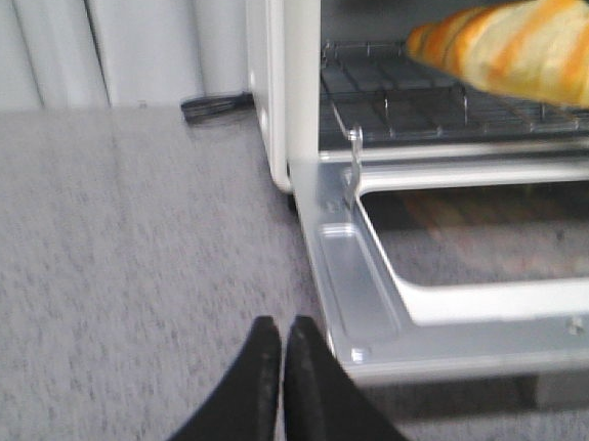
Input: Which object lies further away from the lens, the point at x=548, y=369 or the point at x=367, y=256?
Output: point at x=367, y=256
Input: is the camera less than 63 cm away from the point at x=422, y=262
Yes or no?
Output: Yes
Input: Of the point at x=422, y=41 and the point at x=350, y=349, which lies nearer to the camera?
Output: point at x=350, y=349
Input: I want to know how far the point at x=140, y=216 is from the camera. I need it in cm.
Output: 33.1
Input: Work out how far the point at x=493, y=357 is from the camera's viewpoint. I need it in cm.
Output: 16.3
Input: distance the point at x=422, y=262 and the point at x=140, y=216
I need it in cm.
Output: 18.1
